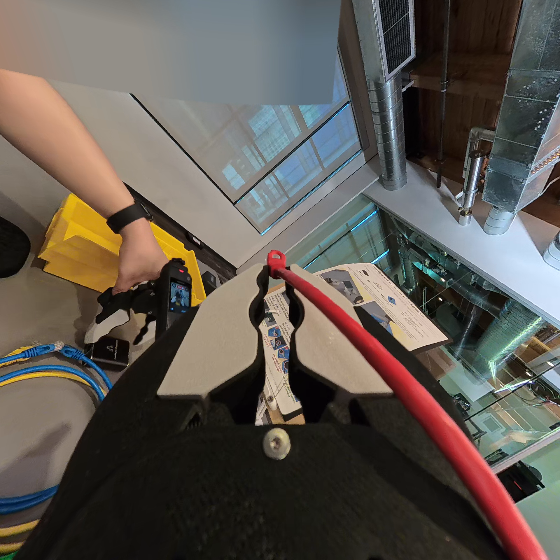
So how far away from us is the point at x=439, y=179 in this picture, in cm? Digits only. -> 290.4
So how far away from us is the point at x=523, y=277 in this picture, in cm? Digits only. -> 223.2
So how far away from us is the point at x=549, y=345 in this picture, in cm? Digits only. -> 315.6
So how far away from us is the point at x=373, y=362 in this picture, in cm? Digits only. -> 6.7
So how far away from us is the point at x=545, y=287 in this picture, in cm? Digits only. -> 212.4
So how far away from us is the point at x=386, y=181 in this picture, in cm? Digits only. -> 332.3
